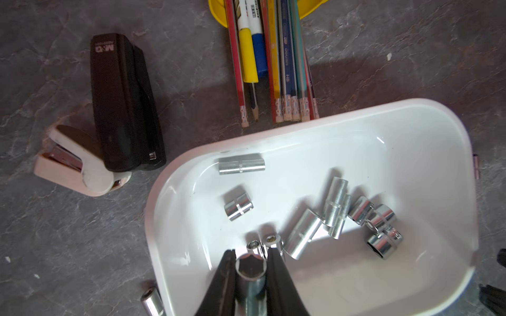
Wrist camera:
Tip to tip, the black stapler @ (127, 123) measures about 10.0 cm.
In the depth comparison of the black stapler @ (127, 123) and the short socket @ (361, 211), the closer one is the black stapler.
